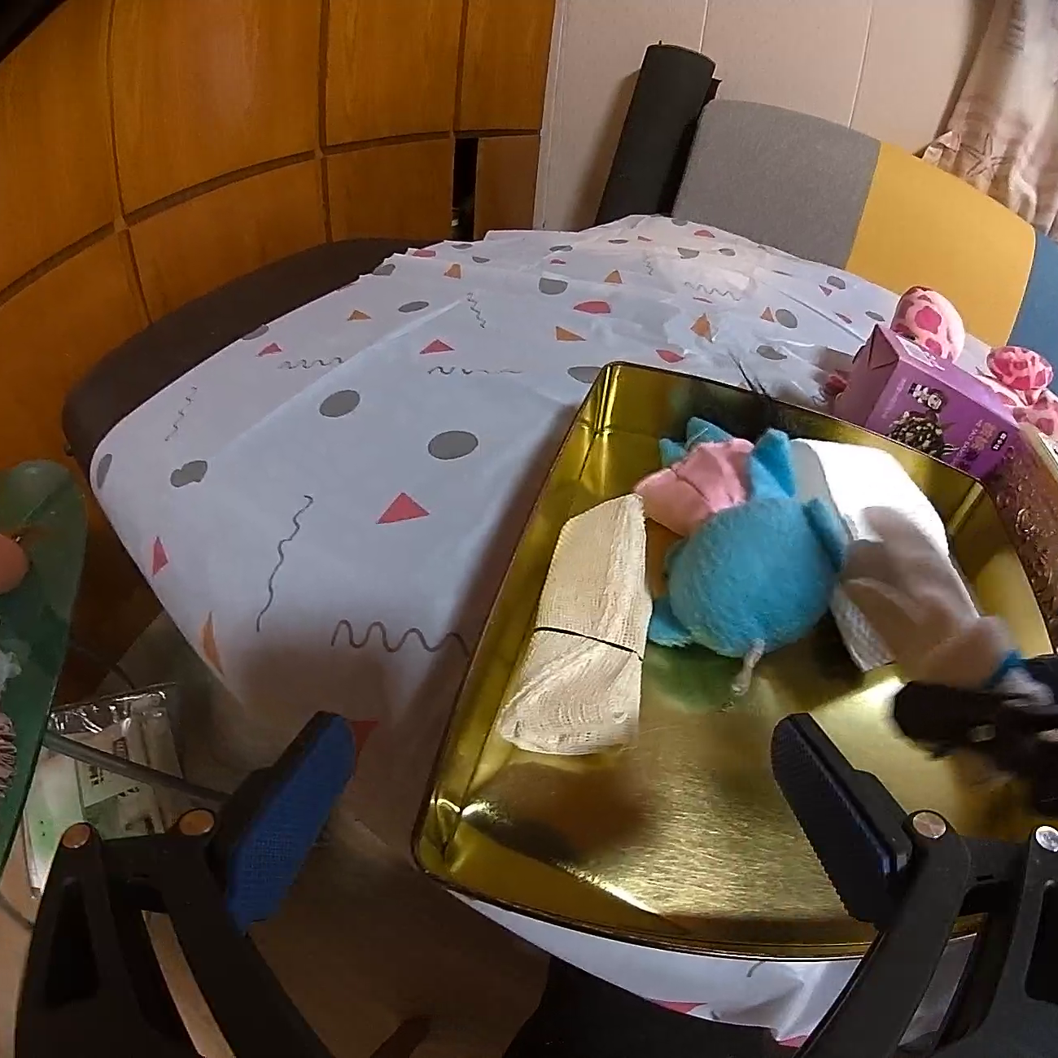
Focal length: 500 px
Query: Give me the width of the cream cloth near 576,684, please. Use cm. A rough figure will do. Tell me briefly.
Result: Around 4 centimetres, I'd say.
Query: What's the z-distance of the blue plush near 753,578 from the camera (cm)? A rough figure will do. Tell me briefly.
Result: 18 centimetres or so.
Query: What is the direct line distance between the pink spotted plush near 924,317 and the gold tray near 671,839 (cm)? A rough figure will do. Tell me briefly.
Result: roughly 43 centimetres
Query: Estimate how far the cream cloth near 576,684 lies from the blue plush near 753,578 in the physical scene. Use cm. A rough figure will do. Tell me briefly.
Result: Around 8 centimetres, point to point.
